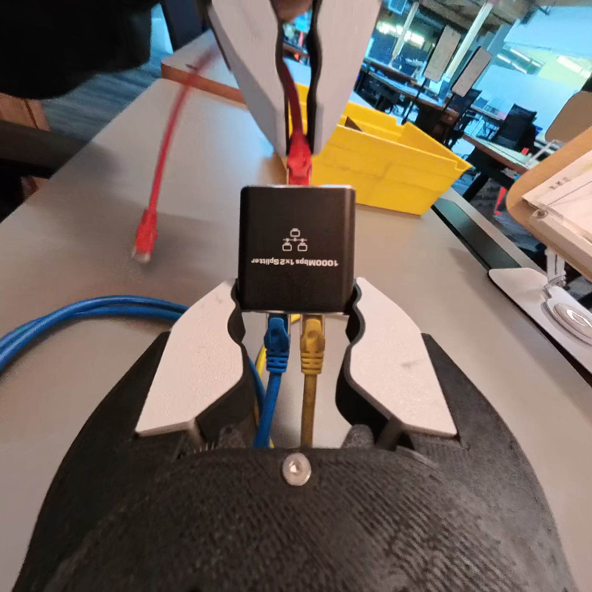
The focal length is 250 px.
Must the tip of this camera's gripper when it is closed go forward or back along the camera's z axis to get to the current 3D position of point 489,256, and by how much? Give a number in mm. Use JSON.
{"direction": "forward", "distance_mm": 300}

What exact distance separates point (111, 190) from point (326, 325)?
26.3 cm

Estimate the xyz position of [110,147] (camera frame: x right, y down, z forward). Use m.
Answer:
(-0.234, -0.187, 0.313)

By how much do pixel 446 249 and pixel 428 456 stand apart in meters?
0.432

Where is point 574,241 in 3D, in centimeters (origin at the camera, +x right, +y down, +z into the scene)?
(30.4, -5.9, 27.0)

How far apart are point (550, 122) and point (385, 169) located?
20.630 ft

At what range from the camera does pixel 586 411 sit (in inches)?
10.02

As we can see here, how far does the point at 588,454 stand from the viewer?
0.715ft

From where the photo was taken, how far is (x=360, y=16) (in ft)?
0.312

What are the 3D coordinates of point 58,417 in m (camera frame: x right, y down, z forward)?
(-0.125, 0.064, 0.130)

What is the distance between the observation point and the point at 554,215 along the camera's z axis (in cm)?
29.2

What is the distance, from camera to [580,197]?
0.284 m

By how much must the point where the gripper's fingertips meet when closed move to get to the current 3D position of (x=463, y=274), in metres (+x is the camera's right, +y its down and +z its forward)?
(0.250, -0.025, 0.227)

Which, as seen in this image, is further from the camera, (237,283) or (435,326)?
(435,326)

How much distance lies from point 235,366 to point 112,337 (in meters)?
0.136

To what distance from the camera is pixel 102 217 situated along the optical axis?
23.1 centimetres

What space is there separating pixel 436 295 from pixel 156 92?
2.070ft

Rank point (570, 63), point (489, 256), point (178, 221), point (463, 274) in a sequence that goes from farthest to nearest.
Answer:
point (570, 63)
point (489, 256)
point (463, 274)
point (178, 221)

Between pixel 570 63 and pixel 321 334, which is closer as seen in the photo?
pixel 321 334

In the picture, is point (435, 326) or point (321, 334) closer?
point (321, 334)

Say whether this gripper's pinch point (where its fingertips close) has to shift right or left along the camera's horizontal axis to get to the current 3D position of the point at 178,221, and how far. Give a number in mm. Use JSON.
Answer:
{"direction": "left", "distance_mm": 124}

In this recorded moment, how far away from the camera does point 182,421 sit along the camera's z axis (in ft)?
0.204

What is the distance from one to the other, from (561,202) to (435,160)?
0.534 ft

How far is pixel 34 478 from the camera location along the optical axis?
114mm

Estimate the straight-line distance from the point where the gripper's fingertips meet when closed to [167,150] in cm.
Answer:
33.9

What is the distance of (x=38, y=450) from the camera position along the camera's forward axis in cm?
12.0

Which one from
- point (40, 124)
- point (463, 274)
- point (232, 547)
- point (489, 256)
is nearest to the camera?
point (232, 547)
